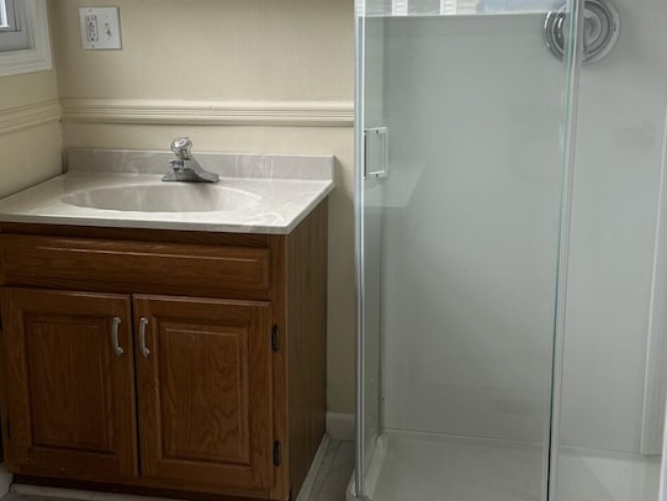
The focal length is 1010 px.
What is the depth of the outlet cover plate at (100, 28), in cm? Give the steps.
Endpoints: (100, 6), (100, 51)
Real size ≈ 12.6 cm
Size in the image = 51 - 6 = 45 px
Distance = focal length * real size / size in the image = 1010 * 12.6 / 45 = 282.8 cm
